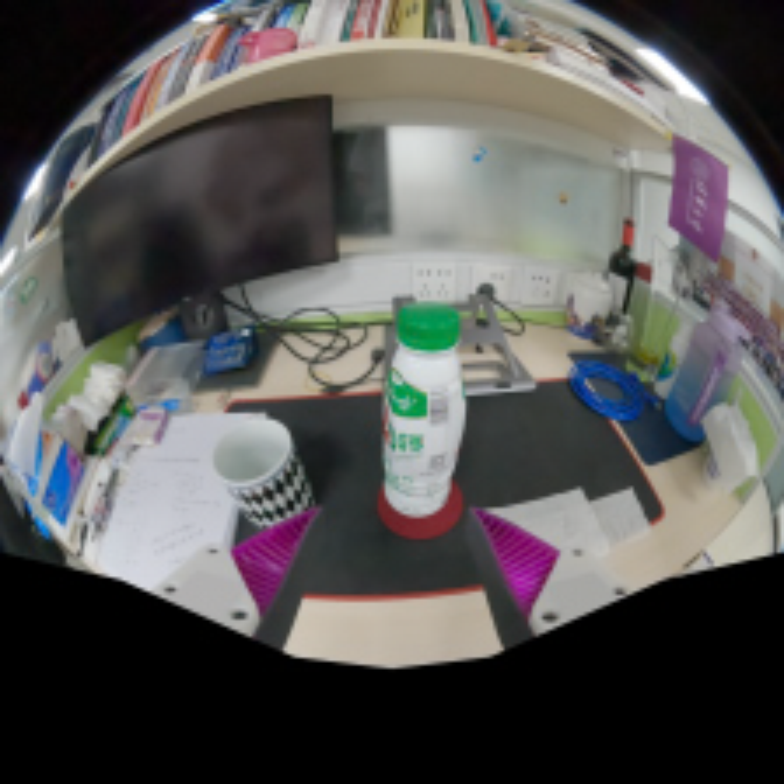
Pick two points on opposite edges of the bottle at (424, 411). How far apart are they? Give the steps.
True span ~ 5.3 cm
Endpoints: (386, 411), (463, 411)
Span in pixels = 463 - 386 = 77 px
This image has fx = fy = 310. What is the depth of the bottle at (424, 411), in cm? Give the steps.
Distance = focal length * true span / span in pixels = 310 * 5.3 / 77 = 21.3 cm
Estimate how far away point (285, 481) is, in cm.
23.6
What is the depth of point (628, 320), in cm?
44.8
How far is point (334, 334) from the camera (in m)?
0.59
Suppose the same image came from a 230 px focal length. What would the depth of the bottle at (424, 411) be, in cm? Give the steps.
Distance = focal length * true span / span in pixels = 230 * 5.3 / 77 = 15.8 cm
